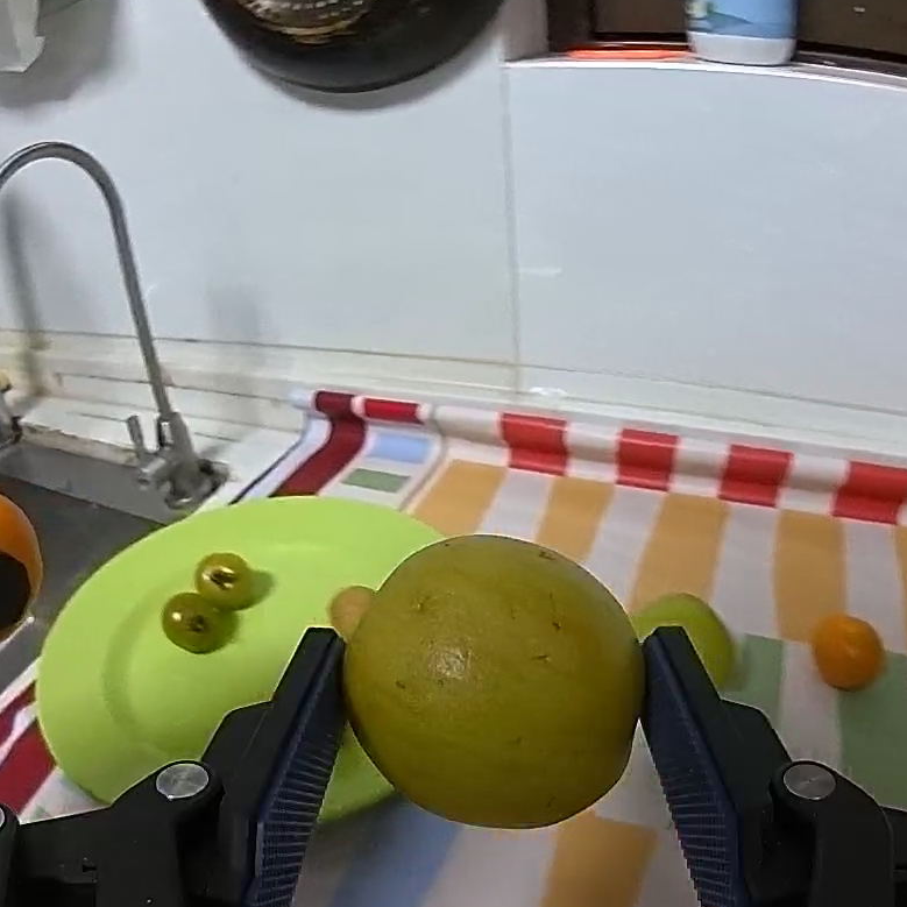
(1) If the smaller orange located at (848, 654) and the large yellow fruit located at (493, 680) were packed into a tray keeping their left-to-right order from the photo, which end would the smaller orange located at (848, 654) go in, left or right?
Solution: Right
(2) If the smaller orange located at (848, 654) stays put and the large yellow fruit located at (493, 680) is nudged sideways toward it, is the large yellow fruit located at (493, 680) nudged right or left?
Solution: Right
